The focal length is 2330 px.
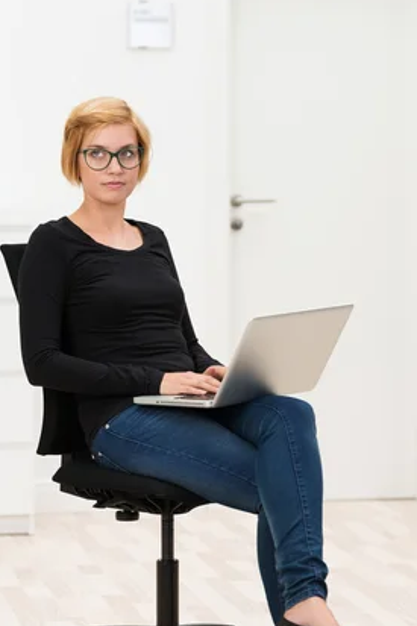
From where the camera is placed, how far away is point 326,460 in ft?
27.9

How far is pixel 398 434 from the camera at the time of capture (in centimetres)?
857

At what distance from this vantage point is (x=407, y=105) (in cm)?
847

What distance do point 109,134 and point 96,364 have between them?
1.73 ft

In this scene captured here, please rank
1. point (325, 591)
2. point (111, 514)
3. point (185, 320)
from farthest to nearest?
point (111, 514) → point (185, 320) → point (325, 591)

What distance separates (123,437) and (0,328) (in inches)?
112

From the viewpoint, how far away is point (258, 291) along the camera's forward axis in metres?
8.38

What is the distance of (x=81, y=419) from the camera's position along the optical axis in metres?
4.83

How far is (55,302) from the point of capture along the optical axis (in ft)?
15.7

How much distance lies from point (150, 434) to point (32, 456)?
2972 mm

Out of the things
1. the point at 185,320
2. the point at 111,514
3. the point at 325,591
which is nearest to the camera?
the point at 325,591

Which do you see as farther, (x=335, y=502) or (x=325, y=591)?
(x=335, y=502)

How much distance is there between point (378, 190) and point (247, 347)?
4.16 m

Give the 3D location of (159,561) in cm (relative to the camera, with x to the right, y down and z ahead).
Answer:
(-10, 54, 503)

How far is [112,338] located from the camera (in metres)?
4.89

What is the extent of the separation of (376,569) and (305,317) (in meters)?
2.34

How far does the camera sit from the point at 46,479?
8139 millimetres

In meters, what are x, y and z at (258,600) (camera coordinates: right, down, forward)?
(0.13, 0.76, 6.16)

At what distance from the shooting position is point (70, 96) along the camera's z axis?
8.04 meters

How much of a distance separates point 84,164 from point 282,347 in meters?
0.70

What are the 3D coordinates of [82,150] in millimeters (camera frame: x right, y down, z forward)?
(-269, -347, 4970)

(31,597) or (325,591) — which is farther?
(31,597)

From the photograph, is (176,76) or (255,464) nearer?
(255,464)
